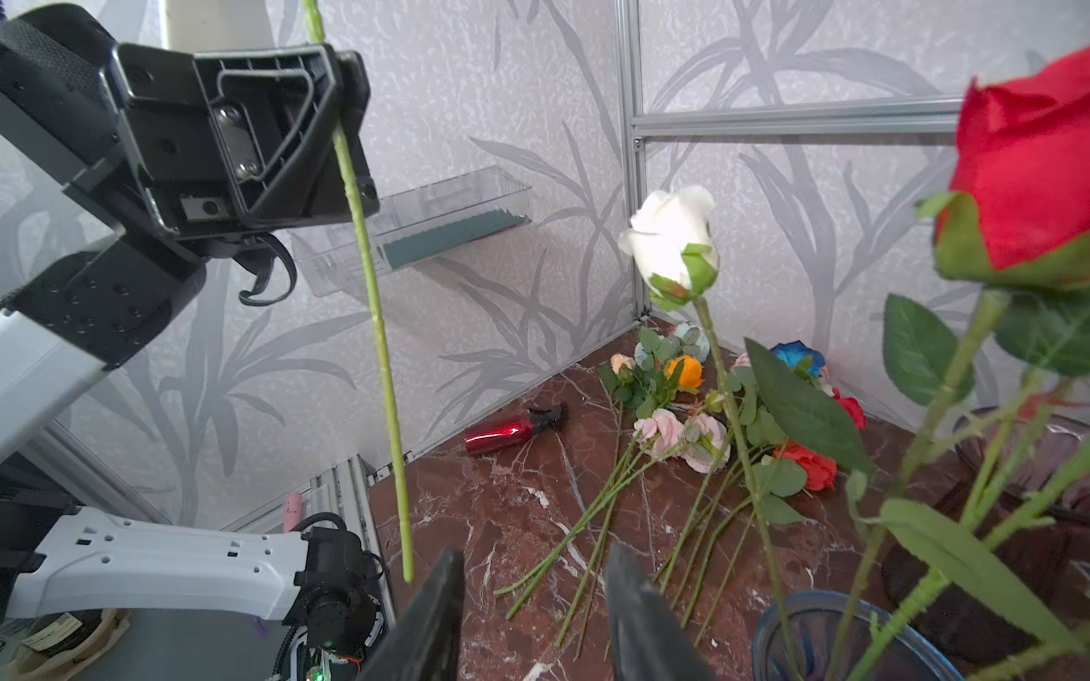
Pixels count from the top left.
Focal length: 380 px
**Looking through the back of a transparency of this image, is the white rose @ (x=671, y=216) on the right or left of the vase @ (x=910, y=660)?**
Right

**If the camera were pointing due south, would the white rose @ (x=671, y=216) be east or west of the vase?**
East

